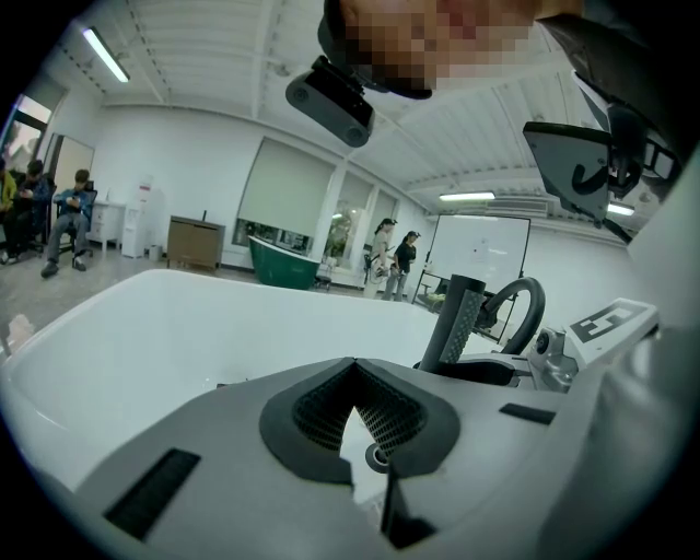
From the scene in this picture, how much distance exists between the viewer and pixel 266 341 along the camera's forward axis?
0.40m

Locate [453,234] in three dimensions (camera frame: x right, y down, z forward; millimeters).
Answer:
(1308, -557, 1888)

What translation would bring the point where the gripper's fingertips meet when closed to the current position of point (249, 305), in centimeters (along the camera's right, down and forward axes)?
(-35.3, 4.1, 39.6)

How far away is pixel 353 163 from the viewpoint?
3132 mm

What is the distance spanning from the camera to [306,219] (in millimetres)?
3104

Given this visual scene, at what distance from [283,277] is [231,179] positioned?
1.95 m

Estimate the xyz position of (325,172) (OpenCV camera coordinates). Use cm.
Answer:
(-52.6, -213.9, 298.0)

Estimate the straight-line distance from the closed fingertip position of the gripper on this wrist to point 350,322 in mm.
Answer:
547

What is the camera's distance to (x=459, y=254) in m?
1.79

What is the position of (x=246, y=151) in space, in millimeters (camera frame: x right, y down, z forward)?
(-1814, -2195, 2153)

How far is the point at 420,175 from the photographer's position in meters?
3.01

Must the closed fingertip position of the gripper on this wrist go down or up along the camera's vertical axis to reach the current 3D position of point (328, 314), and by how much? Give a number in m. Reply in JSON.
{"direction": "down", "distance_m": 0.091}

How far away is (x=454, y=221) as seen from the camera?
1.88 meters

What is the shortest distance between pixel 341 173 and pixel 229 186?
2157 mm

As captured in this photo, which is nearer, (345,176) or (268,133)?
(268,133)

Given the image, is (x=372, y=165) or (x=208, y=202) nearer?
(x=208, y=202)

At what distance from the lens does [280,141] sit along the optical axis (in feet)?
7.78

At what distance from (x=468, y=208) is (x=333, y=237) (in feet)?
11.16

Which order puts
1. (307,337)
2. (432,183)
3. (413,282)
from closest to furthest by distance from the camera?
(307,337) < (432,183) < (413,282)

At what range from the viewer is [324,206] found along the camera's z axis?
316.3 cm

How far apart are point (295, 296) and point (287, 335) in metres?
0.22

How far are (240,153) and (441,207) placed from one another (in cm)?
481.2

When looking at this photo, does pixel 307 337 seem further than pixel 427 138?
No

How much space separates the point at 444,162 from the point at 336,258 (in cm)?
285.4

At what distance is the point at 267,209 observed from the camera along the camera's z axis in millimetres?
2681

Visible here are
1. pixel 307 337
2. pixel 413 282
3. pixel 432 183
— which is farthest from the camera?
pixel 413 282

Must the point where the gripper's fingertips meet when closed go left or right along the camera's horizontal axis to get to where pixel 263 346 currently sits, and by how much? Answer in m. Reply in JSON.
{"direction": "left", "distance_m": 0.241}
